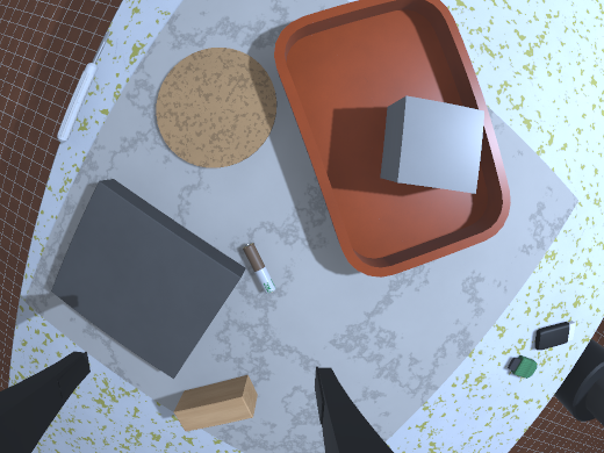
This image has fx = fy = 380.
The direct distance between the box near column 144, row 277 and the block near column 216, row 403 works out to 12.9 centimeters.
The picture puts the block near column 216, row 403 at a depth of 31.0 centimeters.
Along the camera's viewing axis, the coaster near column 216, row 107 is 30.0 centimeters out.
